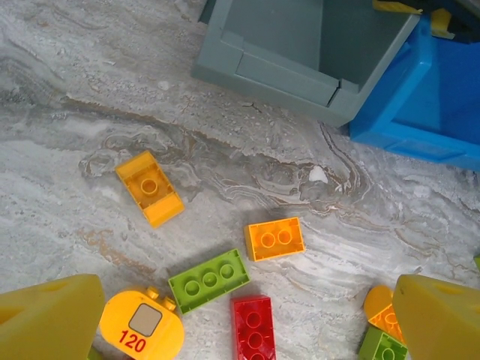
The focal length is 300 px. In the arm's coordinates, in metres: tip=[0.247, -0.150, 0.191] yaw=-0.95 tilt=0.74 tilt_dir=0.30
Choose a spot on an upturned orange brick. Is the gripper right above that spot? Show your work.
Upturned orange brick: at (149, 187)
Where the gripper would land: (193, 269)
Error right in the picture ~ -0.040 m
Error up in the picture ~ 0.066 m
Picture right, in the arm's axes = (cos(yaw), sin(yaw)) = (cos(-0.95), sin(-0.95)) = (0.582, -0.813)
Picture up, in the arm's axes = (-sin(yaw), cos(yaw)) = (0.813, 0.582)
Move = error right * picture right + error up * picture up = -0.040 * (0.582, -0.813) + 0.066 * (0.813, 0.582) = (0.030, 0.071) m
New position = tip + move = (0.247, -0.150) + (0.030, 0.071) = (0.277, -0.079) m
Length of the move = sqrt(0.030**2 + 0.071**2) = 0.077 m
Lined up (within 0.02 m)? 0.077 >= 0.02, so no
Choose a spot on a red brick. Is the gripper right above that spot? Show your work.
Red brick: at (253, 328)
Where the gripper would land: (193, 269)
Error right in the picture ~ 0.051 m
Error up in the picture ~ -0.049 m
Picture right, in the arm's axes = (cos(yaw), sin(yaw)) = (cos(-0.95), sin(-0.95)) = (0.582, -0.813)
Picture up, in the arm's axes = (-sin(yaw), cos(yaw)) = (0.813, 0.582)
Move = error right * picture right + error up * picture up = 0.051 * (0.582, -0.813) + (-0.049) * (0.813, 0.582) = (-0.010, -0.070) m
New position = tip + move = (0.247, -0.150) + (-0.010, -0.070) = (0.237, -0.220) m
Length of the move = sqrt((-0.010)**2 + (-0.070)**2) = 0.071 m
Lined up (within 0.02 m)? 0.071 >= 0.02, so no
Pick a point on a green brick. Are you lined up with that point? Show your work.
Green brick: at (208, 280)
Where the gripper would land: (193, 269)
Error right in the picture ~ 0.013 m
Error up in the picture ~ -0.009 m
Picture right, in the arm's axes = (cos(yaw), sin(yaw)) = (cos(-0.95), sin(-0.95)) = (0.582, -0.813)
Picture up, in the arm's axes = (-sin(yaw), cos(yaw)) = (0.813, 0.582)
Move = error right * picture right + error up * picture up = 0.013 * (0.582, -0.813) + (-0.009) * (0.813, 0.582) = (0.000, -0.016) m
New position = tip + move = (0.247, -0.150) + (0.000, -0.016) = (0.247, -0.166) m
Length of the move = sqrt(0.000**2 + (-0.016)**2) = 0.016 m
Lined up (within 0.02 m)? 0.016 < 0.02, so yes
